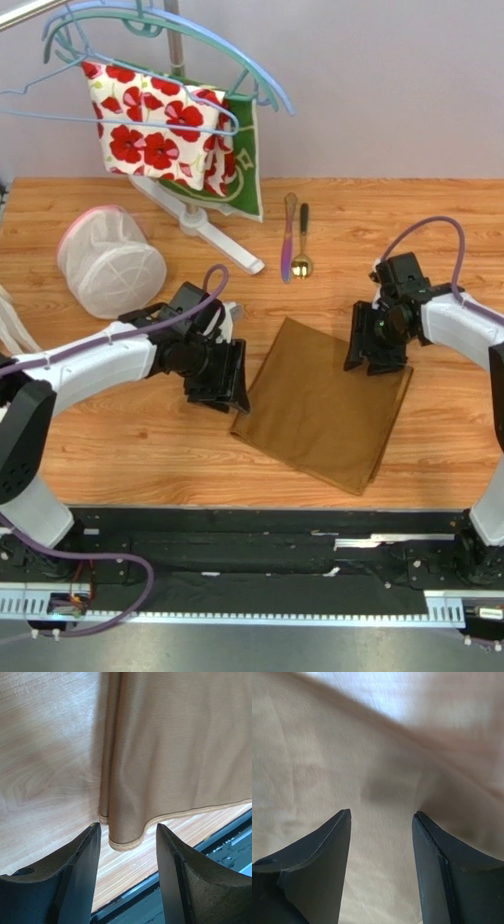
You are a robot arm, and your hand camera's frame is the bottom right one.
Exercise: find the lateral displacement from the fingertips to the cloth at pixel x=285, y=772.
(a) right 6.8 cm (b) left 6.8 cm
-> (b)
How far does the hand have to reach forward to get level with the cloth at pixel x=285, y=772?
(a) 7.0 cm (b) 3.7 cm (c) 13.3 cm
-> (b)
